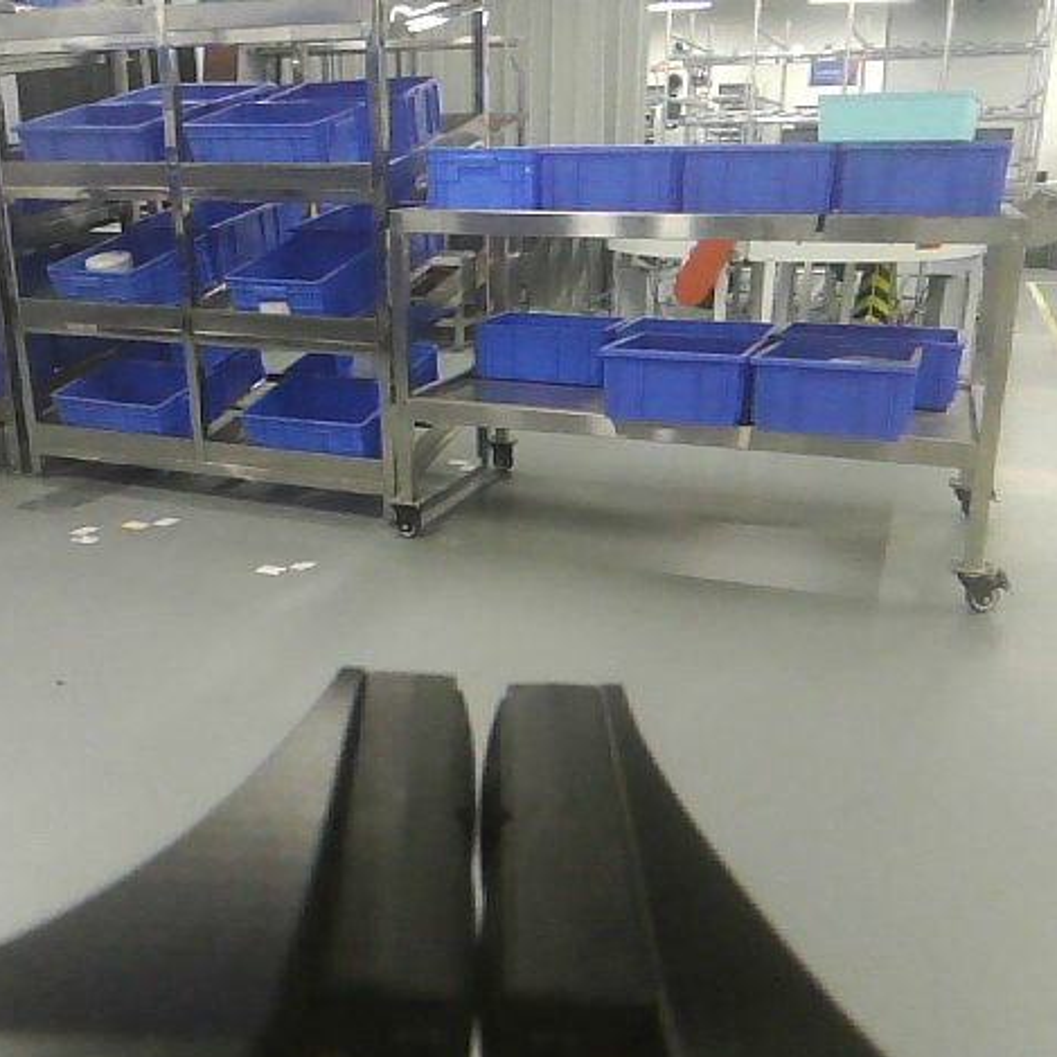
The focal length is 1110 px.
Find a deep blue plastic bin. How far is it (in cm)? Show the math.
Location: (535, 348)
Opposite edges: (544, 382), (548, 315)
Apparent size = √((548 − 544)² + (382 − 315)²) = 67 px
Actual size ≈ 17.4 cm
Depth = focal length × actual size / apparent size = 1110 × 17.4 / 67 = 288.3 cm
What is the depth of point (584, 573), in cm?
267.1
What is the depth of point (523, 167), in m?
2.480
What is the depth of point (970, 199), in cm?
224.4
